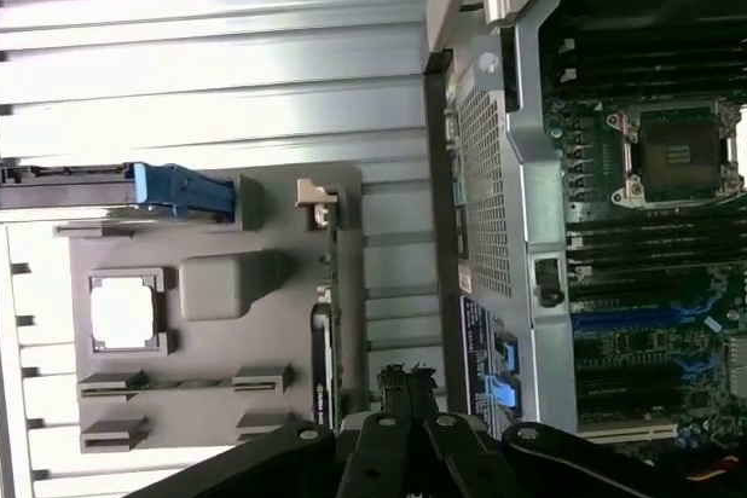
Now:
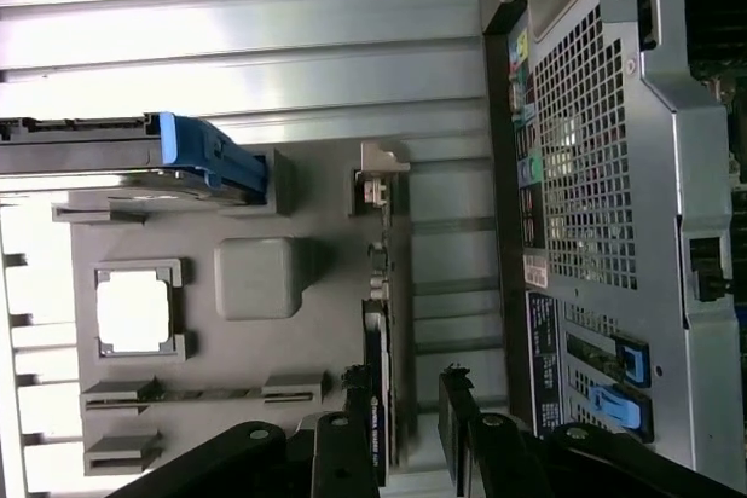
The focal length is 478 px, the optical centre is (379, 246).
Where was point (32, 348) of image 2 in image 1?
[35, 345]
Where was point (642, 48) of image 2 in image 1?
[508, 110]
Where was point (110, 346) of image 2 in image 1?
[102, 343]
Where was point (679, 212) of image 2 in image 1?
[526, 239]
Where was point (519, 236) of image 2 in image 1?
[455, 248]
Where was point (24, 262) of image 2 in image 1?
[28, 270]
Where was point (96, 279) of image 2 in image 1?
[90, 285]
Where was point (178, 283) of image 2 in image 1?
[161, 288]
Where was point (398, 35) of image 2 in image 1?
[352, 74]
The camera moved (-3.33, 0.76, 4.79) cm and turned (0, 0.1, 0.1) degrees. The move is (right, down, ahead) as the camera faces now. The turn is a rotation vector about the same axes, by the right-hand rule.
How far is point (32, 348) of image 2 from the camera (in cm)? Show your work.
Match in image 1: (35, 345)
Lens distortion: small
Corrected for the turn = (35, 345) rotated by (0, -0.1, -0.1) degrees = (34, 346)
Shift in x = 34 - 32 = 2 px, too small to triangulate
Depth by eye: about 31.7 cm
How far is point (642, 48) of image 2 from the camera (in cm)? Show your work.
Match in image 1: (508, 110)
Lens distortion: small
Corrected for the turn = (508, 110) rotated by (0, -0.1, -0.1) degrees = (507, 110)
Shift in x = 507 - 642 = -135 px
Pixels from centre = 507 - 379 = 128 px
Depth = (focal length * move right - pixels from centre * move ahead) / shift = (478 * (-3.33) - 128 * 4.79) / (-135) = (-1591.74 - 613.12) / (-135) = -2204.86 / (-135) = 16.3 cm
